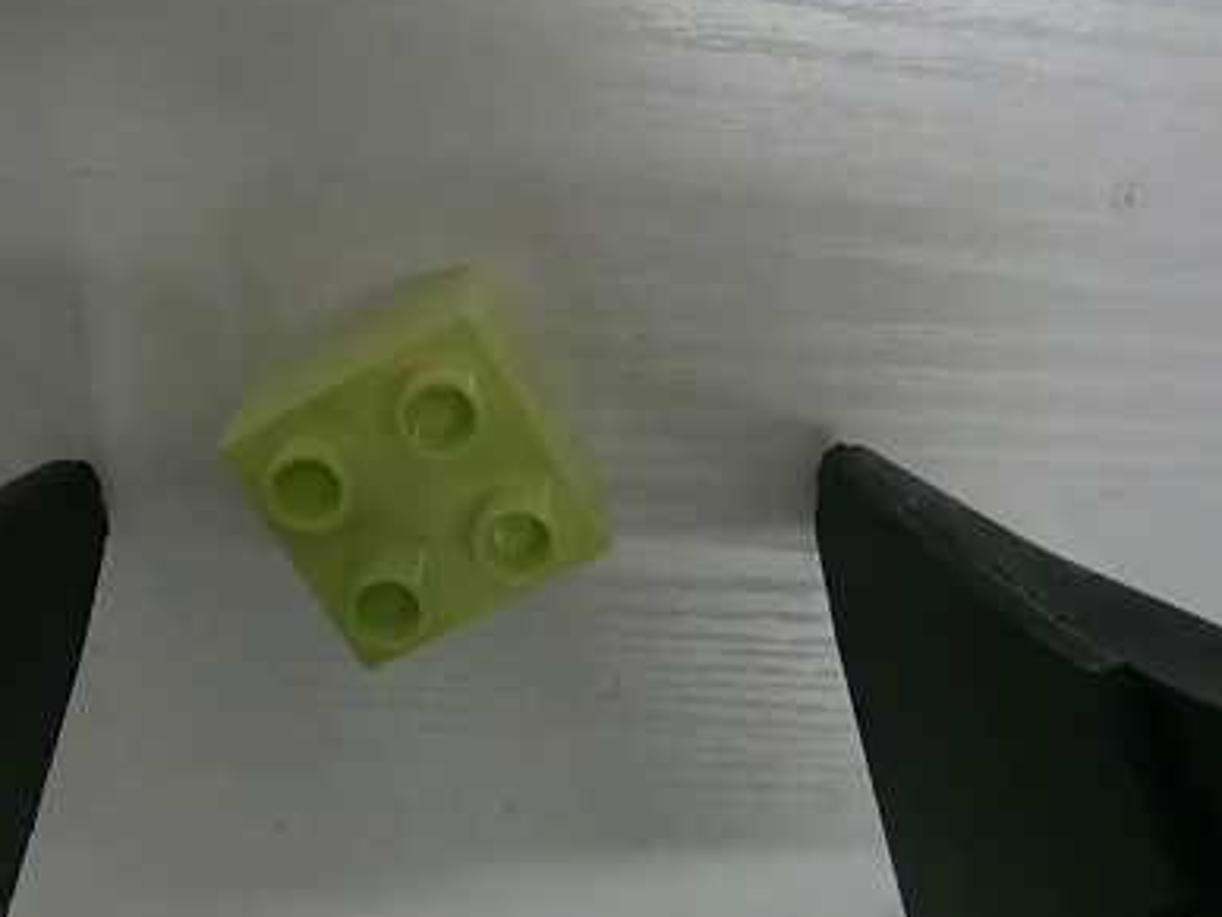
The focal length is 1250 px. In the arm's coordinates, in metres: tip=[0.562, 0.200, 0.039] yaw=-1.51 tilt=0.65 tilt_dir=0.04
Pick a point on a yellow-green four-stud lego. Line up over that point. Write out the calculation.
Yellow-green four-stud lego: at (417, 464)
Going straight down, the gripper lands at: (457, 478)
Error right in the image ≈ -0.004 m
Error up in the image ≈ 0.008 m
Image right, in the arm's axes = (cos(yaw), sin(yaw)) = (cos(-1.51), sin(-1.51)) = (0.061, -0.998)
Image up, in the arm's axes = (-sin(yaw), cos(yaw)) = (0.998, 0.061)
Move = error right × image right + error up × image up = -0.004 × (0.061, -0.998) + 0.008 × (0.998, 0.061) = (0.008, 0.004) m
Goal = tip + move = (0.562, 0.200) + (0.008, 0.004) = (0.570, 0.204) m
Length of the move = √(0.008² + 0.004²) = 0.009 m
Lined up already (within 0.02 m)? 0.009 < 0.02, so yes
